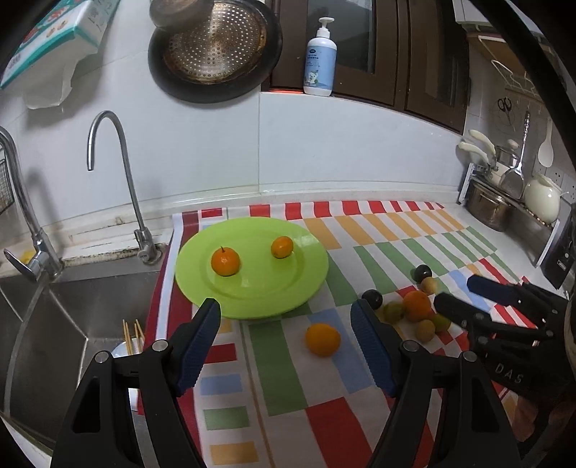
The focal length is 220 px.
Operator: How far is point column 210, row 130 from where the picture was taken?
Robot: 34.2cm
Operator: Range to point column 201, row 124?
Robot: 32.9cm
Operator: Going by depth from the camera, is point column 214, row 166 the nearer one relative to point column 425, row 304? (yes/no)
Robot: No
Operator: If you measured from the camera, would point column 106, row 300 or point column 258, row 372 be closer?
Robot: Point column 258, row 372
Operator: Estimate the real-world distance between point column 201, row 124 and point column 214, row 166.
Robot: 8.8cm
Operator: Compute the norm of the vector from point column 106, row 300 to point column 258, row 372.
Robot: 27.3cm
